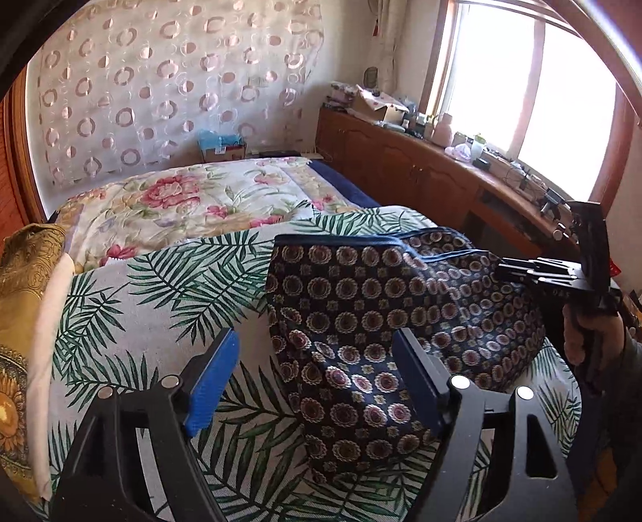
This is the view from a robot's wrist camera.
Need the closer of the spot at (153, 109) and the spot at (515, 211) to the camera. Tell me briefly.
The spot at (515, 211) is closest.
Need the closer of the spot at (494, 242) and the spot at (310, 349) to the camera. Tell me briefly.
The spot at (310, 349) is closest.
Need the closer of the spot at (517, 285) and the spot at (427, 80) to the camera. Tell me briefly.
The spot at (517, 285) is closest.
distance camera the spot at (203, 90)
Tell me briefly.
Depth: 1.254 m.
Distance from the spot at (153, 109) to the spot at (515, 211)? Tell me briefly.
2.241 m or so.
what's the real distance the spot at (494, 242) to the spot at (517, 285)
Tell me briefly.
1.215 m or so.
